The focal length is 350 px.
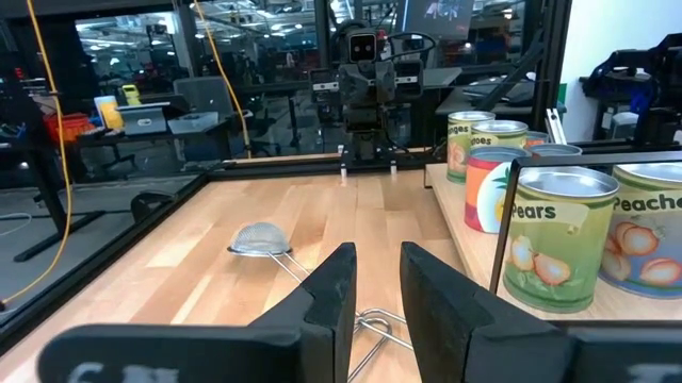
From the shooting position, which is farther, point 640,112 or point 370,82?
point 640,112

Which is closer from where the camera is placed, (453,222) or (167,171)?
(453,222)

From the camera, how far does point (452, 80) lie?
3.693 ft

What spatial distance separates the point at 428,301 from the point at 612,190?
237 mm

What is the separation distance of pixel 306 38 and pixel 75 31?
2.16 m

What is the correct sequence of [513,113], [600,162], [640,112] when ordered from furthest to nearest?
[513,113]
[640,112]
[600,162]

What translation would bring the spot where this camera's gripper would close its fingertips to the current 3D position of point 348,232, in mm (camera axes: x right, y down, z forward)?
(-3, 37, 401)

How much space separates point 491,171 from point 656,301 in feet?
0.56

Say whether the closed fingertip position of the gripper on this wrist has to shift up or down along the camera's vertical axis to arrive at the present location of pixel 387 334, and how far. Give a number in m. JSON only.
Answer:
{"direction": "down", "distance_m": 0.108}

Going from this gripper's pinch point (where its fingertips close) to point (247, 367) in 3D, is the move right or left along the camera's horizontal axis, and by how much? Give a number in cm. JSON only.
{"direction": "left", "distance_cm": 2.0}

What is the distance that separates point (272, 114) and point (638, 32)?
129.84 inches

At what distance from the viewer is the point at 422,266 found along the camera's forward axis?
8.6 centimetres

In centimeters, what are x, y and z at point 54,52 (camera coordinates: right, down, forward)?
(-273.7, -134.6, 323.0)

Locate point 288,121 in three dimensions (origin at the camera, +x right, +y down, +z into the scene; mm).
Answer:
(-593, -774, 3663)

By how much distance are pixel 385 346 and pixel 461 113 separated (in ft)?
1.26

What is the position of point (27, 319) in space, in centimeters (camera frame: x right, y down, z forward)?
(-33.5, 13.2, 36.1)

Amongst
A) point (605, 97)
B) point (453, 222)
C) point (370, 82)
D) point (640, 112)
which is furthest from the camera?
point (605, 97)

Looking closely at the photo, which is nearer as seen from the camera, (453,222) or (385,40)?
(453,222)

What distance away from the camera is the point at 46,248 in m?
2.45

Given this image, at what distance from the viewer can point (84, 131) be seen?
6.525 feet

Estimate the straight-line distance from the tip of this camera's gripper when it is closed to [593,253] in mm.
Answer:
222

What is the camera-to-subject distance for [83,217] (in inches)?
115.50

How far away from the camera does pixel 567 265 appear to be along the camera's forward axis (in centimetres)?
25.2

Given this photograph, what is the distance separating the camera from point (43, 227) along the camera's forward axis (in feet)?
9.30

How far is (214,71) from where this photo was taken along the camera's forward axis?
3.38 m

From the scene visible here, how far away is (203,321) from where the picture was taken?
0.35m

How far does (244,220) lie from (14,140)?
214.7 cm
